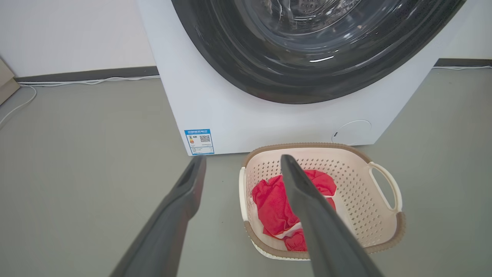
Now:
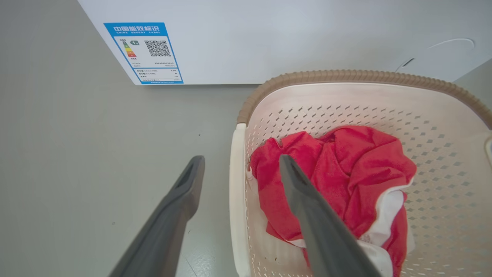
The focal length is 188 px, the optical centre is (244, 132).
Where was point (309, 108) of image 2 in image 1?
[278, 161]
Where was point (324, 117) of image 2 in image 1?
hidden
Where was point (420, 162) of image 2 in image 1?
[347, 187]
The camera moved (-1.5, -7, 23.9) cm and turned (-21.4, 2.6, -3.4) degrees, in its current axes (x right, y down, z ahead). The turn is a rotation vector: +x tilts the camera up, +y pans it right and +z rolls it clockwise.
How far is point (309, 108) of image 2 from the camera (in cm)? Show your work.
Match in image 1: (278, 161)
Lens distortion: small
Without the rotation = (278, 161) rotated by (21.4, -2.6, 3.4) degrees = (270, 92)
Disparity in x = 270 - 309 = -39 px
Pixels from centre = 270 - 244 = 26 px
Depth = (focal length * move right - pixels from centre * move ahead) / disparity = (188 * (-1.5) - 26 * 23.9) / (-39) = (-282 - 621.4) / (-39) = -903.4 / (-39) = 23.2 cm
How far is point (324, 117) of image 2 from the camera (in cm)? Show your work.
Match in image 1: hidden, so can't triangulate
Depth ≈ 24.9 cm
